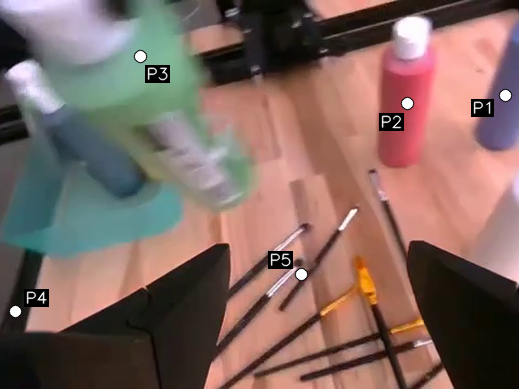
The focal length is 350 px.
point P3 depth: 12.3 centimeters
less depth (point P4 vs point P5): point P5
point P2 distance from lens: 32.1 centimeters
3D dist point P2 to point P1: 10.6 centimeters
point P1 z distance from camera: 32.6 centimeters
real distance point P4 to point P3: 41.6 centimeters
